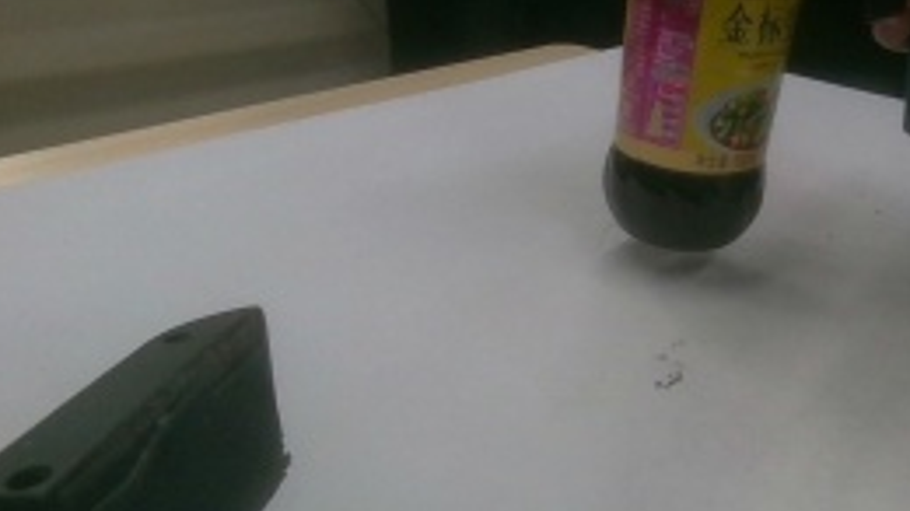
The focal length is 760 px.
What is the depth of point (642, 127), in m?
0.283
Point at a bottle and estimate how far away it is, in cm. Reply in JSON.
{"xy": [708, 8], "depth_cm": 25.3}
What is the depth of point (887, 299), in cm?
31.7
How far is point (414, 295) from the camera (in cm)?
29.8
